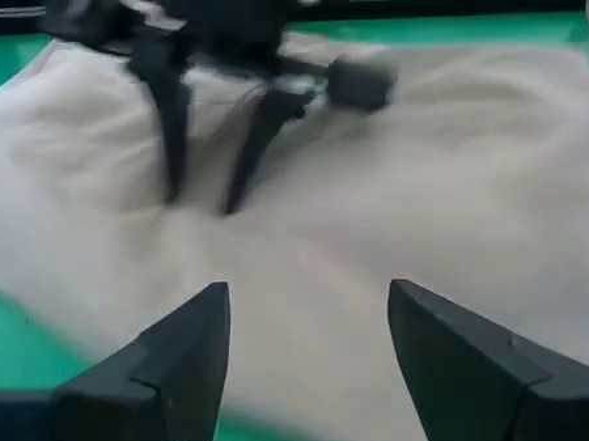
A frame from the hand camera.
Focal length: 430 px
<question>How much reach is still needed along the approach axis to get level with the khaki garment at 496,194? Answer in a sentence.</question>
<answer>The axial distance from the jaws to the khaki garment at 496,194 is 14.9 centimeters.</answer>
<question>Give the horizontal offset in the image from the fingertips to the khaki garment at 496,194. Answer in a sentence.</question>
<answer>For the fingers to line up with the khaki garment at 496,194, the hand should shift 12.6 centimeters to the right.</answer>
